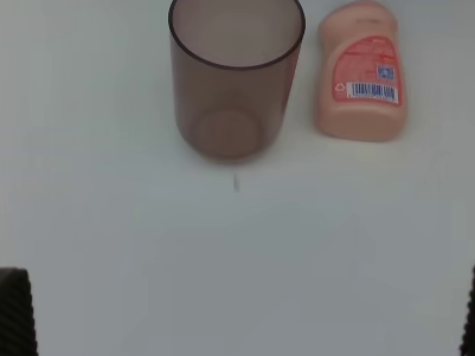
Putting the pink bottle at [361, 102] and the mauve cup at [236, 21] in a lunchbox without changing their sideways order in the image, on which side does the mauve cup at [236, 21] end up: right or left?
left

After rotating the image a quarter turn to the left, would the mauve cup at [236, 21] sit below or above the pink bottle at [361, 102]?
below

